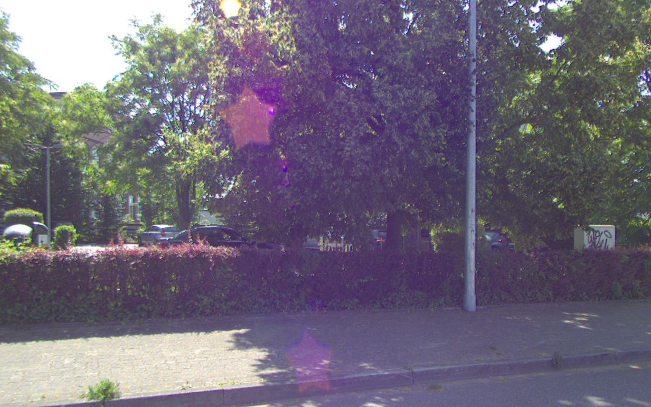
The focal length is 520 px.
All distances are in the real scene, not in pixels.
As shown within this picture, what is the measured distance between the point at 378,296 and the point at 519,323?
2229 millimetres

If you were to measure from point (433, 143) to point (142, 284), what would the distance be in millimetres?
5340

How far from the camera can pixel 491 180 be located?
1217cm

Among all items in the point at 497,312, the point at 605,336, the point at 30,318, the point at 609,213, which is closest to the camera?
the point at 30,318

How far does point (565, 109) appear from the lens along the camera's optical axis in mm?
12838

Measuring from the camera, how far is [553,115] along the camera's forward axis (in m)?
13.5

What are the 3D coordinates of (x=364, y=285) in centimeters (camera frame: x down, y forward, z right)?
(132, 872, 65)

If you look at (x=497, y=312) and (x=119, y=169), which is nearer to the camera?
(x=497, y=312)

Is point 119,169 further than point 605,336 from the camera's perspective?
Yes

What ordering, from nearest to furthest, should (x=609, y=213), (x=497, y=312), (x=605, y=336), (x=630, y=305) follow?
(x=605, y=336) < (x=497, y=312) < (x=630, y=305) < (x=609, y=213)

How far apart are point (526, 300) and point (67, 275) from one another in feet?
26.8

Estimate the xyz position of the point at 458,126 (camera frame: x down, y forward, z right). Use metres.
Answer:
(-1.34, 9.68, 2.41)

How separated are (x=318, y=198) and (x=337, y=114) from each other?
180cm

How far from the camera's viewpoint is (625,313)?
31.5ft

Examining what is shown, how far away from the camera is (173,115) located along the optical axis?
23.1m

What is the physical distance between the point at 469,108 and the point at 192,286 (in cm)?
554

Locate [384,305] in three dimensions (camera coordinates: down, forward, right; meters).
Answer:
(1.67, 8.85, 0.99)

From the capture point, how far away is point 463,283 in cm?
936

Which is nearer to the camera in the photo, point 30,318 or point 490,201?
point 30,318

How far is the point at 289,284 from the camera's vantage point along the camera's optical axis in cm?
841

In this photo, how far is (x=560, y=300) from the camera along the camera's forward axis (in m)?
10.6

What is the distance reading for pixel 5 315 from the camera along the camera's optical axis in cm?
653

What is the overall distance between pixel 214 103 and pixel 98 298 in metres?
4.05
